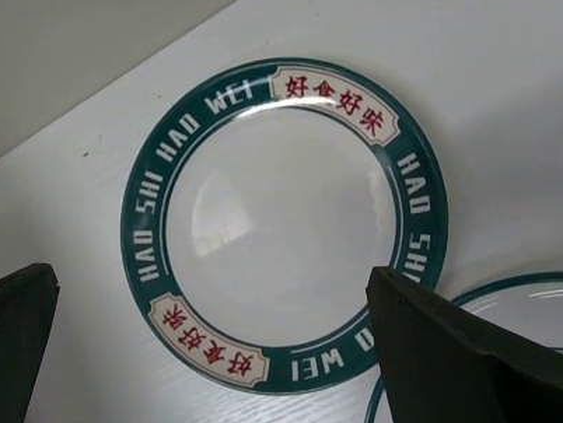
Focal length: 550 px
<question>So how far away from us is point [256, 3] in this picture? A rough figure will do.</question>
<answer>Looks like 0.33m.</answer>
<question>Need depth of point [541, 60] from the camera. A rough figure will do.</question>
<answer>About 0.28m.</answer>
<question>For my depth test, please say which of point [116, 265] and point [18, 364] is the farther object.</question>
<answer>My answer is point [116, 265].</answer>
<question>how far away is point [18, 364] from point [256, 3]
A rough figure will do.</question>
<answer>approx 0.27m</answer>
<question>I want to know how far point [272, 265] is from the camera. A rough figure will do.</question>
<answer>The camera is 0.30m from point [272, 265].</answer>
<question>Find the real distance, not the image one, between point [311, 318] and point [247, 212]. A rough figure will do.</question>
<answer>My estimate is 0.07m.</answer>
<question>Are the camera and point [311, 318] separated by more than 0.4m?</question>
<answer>no</answer>
